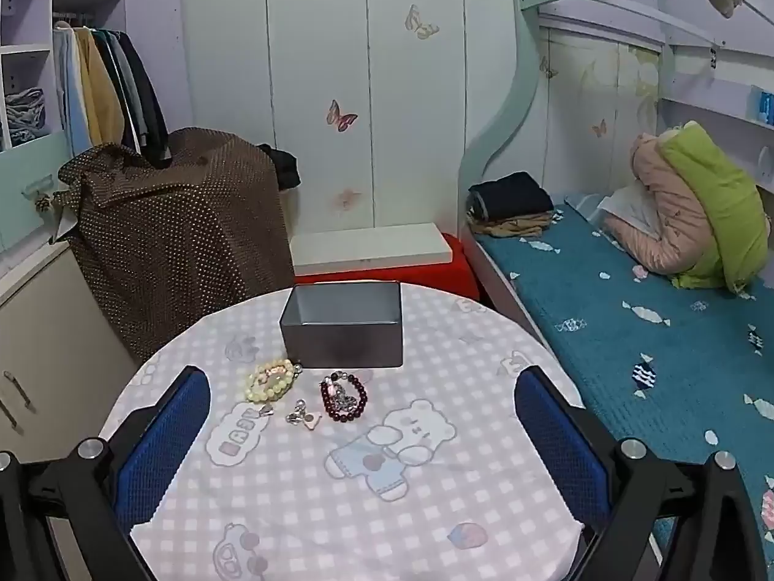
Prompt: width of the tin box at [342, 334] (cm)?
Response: 14.1cm

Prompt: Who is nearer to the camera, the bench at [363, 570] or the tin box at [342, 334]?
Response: The bench

